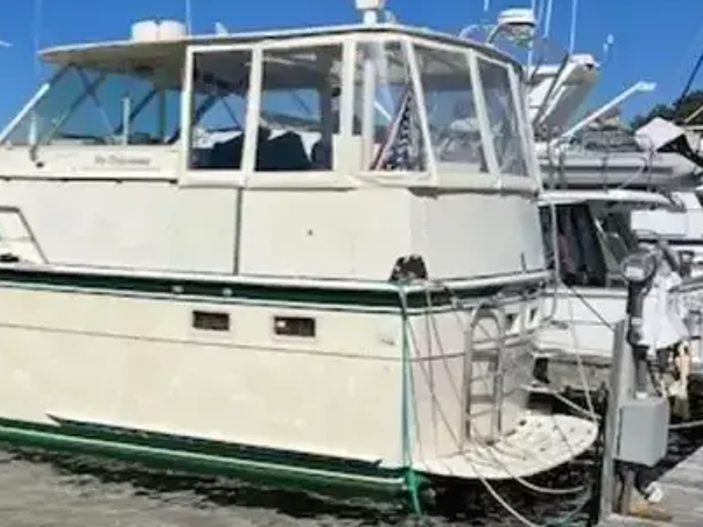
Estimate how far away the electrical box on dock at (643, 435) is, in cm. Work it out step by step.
Edge pixels: (643, 394), (643, 466)
Physical size ≈ 38.1 cm
Size in the image = 466 − 394 = 72 px
Focal length ≈ 1130 px
Distance from the camera = focal length × physical size ÷ size in the image = 1130 × 38.1 ÷ 72 = 598.0 cm
